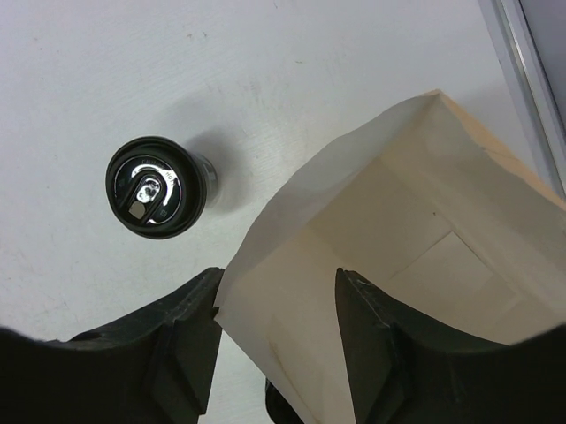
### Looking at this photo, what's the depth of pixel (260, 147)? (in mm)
It's about 377 mm away.

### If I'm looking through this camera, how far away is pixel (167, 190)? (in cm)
About 28.7 cm from the camera.

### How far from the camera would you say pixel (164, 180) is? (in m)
I'd say 0.285 m.

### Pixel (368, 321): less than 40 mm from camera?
nope

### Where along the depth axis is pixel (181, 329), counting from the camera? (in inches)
3.4 in or so.

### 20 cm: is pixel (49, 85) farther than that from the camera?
yep

